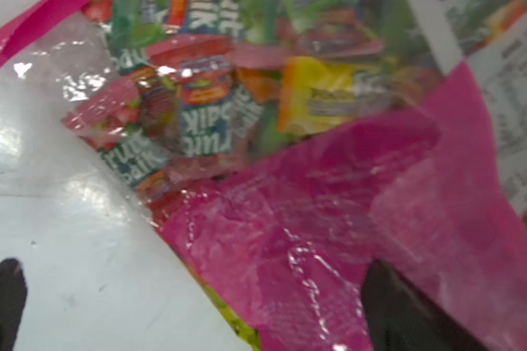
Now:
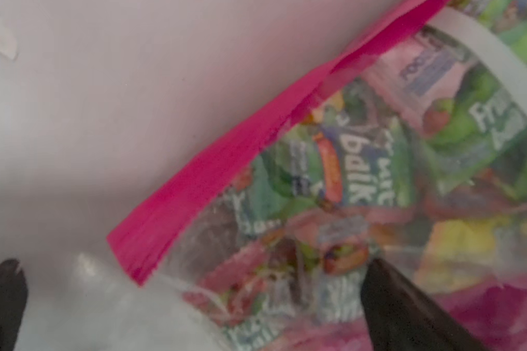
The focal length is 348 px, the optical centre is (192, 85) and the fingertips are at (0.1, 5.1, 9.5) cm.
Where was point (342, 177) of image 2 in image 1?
[186, 6]
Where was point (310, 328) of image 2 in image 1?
[181, 162]
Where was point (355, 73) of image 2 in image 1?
out of view
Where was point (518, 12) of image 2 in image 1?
out of view
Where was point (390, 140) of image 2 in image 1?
out of view
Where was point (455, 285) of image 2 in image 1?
[318, 127]
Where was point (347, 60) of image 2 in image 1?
out of view
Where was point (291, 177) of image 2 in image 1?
[141, 8]
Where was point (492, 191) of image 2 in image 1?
[353, 34]
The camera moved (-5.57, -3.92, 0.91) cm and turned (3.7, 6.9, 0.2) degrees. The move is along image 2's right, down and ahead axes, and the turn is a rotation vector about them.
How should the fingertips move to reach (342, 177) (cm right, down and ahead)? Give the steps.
In image 1: (186, 6)
Lens distortion: small
Without the rotation = (186, 6) rotated by (-3.7, -6.9, -0.2) degrees = (144, 29)
Shift in x = 144 - 342 = -198 px
Pixels from centre = 144 - 192 = -48 px
Depth = (focal length * move right - pixels from centre * move ahead) / shift = (348 * (-5.57) - (-48) * 0.91) / (-198) = (-1938.36 - (-43.68)) / (-198) = -1894.68 / (-198) = 9.6 cm
Right of the camera ≈ 4.2 cm
Down from the camera ≈ 2.4 cm
Offset = (right, down, depth) - fingertips = (4.2, 2.4, 9.6) - (0.1, 5.1, 9.5) = (4.1, -2.7, 0.1) cm
Between the fingers? no
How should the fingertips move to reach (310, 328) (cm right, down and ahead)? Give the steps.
In image 1: (181, 162)
Lens distortion: small
Without the rotation = (181, 162) rotated by (-3.7, -6.9, -0.2) degrees = (138, 187)
Shift in x = 138 - 310 = -172 px
Pixels from centre = 138 - 192 = -54 px
Depth = (focal length * move right - pixels from centre * move ahead) / shift = (348 * (-5.57) - (-54) * 0.91) / (-172) = (-1938.36 - (-49.14)) / (-172) = -1889.22 / (-172) = 11.0 cm
Right of the camera ≈ 3.7 cm
Down from the camera ≈ 7.2 cm
Offset = (right, down, depth) - fingertips = (3.7, 7.2, 11.0) - (0.1, 5.1, 9.5) = (3.6, 2.1, 1.5) cm
Between the fingers? no
